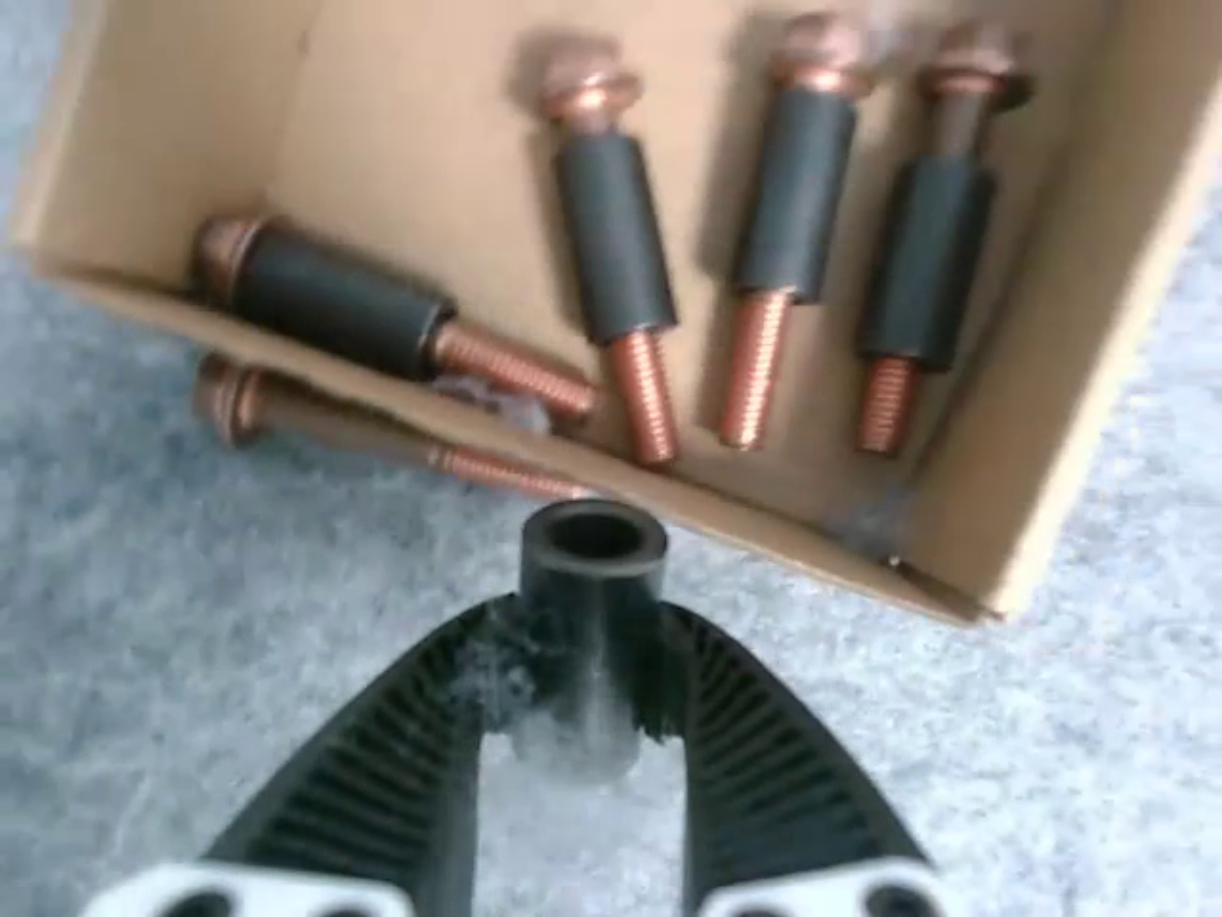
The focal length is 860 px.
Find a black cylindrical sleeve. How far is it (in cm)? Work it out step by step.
Position in the image: (600, 167)
Edge pixels: (593, 133), (633, 332)
Size in pixels = √((633 - 593)² + (332 - 133)²) = 203 px
Physical size ≈ 3.5 cm
Depth = focal length × physical size / size in pixels = 860 × 3.5 / 203 = 14.8 cm
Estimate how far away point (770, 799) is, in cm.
8.6
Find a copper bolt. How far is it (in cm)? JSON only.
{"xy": [249, 402], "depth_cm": 15.9}
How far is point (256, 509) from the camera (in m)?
0.173
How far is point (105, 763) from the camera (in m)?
0.175
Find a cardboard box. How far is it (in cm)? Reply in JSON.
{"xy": [371, 119], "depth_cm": 16.7}
